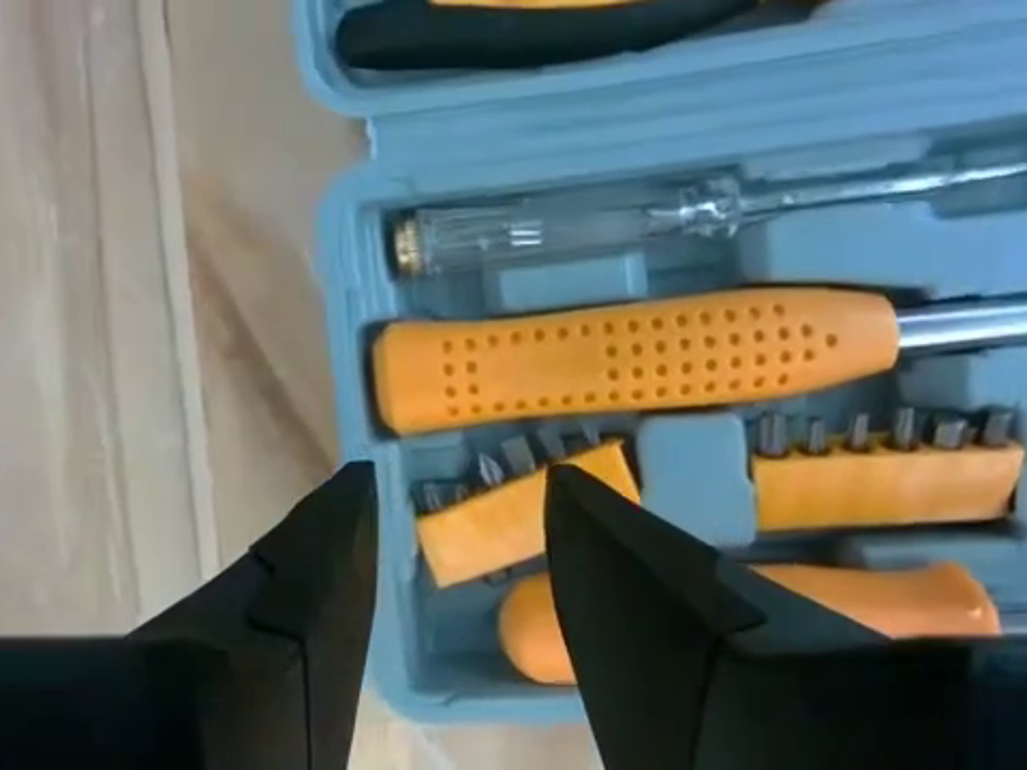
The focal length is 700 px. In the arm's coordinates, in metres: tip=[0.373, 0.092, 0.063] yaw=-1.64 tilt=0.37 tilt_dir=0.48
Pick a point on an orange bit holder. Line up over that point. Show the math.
Orange bit holder: at (514, 525)
Going straight down, the gripper lands at: (507, 460)
Offset right in the image ≈ 0.002 m
Offset up in the image ≈ -0.013 m
Image right, in the arm's axes = (cos(yaw), sin(yaw)) = (cos(-1.64), sin(-1.64)) = (-0.069, -0.998)
Image up, in the arm's axes = (-sin(yaw), cos(yaw)) = (0.998, -0.069)
Move = offset right * image right + offset up * image up = 0.002 * (-0.069, -0.998) + (-0.013) * (0.998, -0.069) = (-0.013, -0.001) m
Target = tip + move = (0.373, 0.092) + (-0.013, -0.001) = (0.360, 0.091) m
Length of the move = sqrt((-0.013)^2 + (-0.001)^2) = 0.013 m
Lined up to begin with (within 0.02 m)? 0.013 < 0.02, so yes
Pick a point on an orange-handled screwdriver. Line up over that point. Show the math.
Orange-handled screwdriver: at (632, 358)
Going straight down, the gripper lands at: (507, 460)
Offset right in the image ≈ 0.025 m
Offset up in the image ≈ 0.023 m
Image right, in the arm's axes = (cos(yaw), sin(yaw)) = (cos(-1.64), sin(-1.64)) = (-0.069, -0.998)
Image up, in the arm's axes = (-sin(yaw), cos(yaw)) = (0.998, -0.069)
Move = offset right * image right + offset up * image up = 0.025 * (-0.069, -0.998) + 0.023 * (0.998, -0.069) = (0.021, -0.027) m
Target = tip + move = (0.373, 0.092) + (0.021, -0.027) = (0.394, 0.065) m
Length of the move = sqrt(0.021^2 + (-0.027)^2) = 0.034 m
Lined up to begin with (within 0.02 m)? 0.034 >= 0.02, so no
